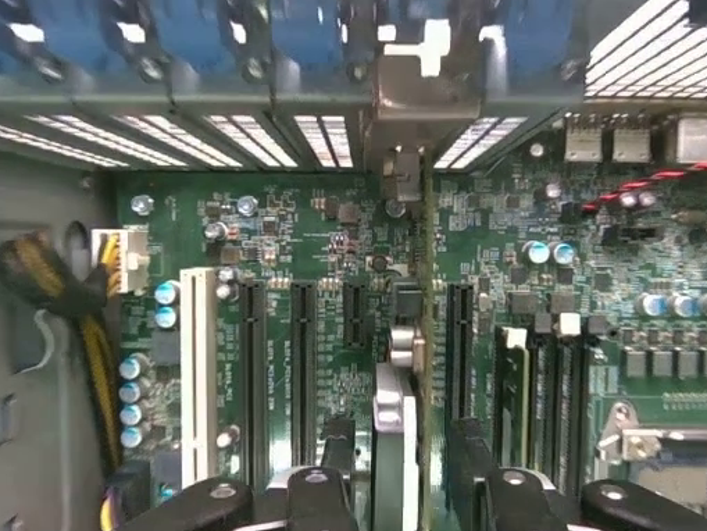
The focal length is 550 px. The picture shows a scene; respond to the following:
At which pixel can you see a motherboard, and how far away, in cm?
(289, 227), 21.8 cm

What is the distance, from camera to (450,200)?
0.706 feet

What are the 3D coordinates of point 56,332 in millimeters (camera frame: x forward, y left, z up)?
(178, 96, -22)

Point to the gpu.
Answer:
[402,403]

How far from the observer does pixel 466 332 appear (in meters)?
0.212

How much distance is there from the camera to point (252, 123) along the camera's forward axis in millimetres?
129

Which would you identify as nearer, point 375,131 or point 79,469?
point 375,131

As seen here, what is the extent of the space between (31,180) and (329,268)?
106 millimetres

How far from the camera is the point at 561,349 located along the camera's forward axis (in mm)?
211

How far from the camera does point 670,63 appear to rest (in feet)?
0.470

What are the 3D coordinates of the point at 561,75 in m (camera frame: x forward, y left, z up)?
(0.106, -0.041, 0.037)

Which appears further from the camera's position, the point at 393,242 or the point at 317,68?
the point at 393,242

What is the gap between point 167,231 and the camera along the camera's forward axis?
21.9 cm

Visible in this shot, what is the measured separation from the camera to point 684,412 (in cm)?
21.5

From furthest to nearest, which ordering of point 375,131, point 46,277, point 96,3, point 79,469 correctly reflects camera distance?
1. point 79,469
2. point 46,277
3. point 375,131
4. point 96,3

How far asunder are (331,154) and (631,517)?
0.128 metres

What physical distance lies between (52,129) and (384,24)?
0.293 feet

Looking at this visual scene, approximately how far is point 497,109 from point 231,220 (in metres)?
0.131

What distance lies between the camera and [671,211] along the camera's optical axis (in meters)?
0.212
